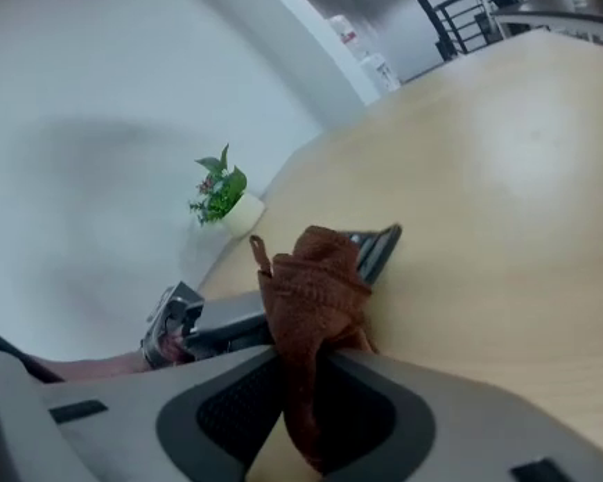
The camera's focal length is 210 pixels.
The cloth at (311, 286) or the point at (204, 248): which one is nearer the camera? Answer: The cloth at (311, 286)
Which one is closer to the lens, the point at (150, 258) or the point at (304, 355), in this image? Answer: The point at (304, 355)
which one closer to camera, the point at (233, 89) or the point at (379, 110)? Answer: The point at (379, 110)
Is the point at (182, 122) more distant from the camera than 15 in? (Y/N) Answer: Y
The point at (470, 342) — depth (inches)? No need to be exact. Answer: Around 4 in
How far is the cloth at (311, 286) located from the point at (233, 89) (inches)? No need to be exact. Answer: Around 39 in
